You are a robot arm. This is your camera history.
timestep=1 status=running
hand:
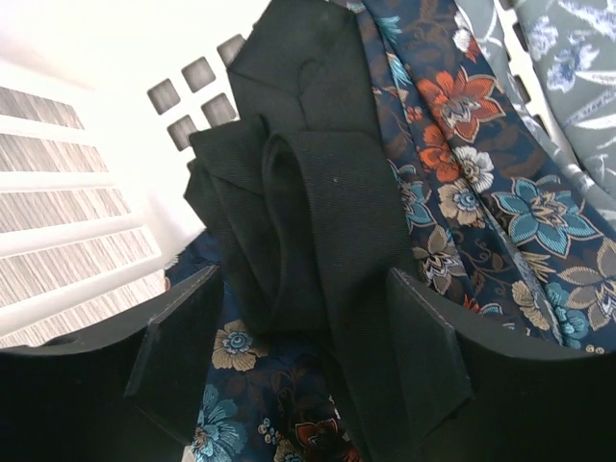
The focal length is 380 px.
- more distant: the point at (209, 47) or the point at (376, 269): The point at (209, 47)
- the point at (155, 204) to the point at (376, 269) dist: 0.130 m
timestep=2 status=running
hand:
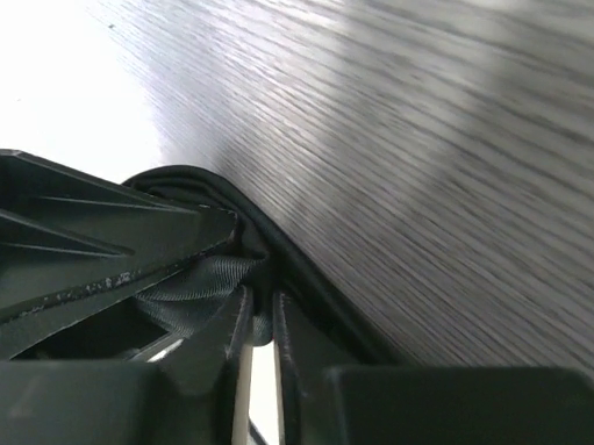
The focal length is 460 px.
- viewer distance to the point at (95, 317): 0.150 m
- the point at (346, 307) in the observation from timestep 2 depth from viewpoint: 0.126 m
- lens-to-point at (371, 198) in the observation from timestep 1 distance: 0.145 m
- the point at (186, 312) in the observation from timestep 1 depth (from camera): 0.106 m
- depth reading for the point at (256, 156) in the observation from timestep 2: 0.134 m
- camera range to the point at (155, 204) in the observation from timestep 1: 0.207 m
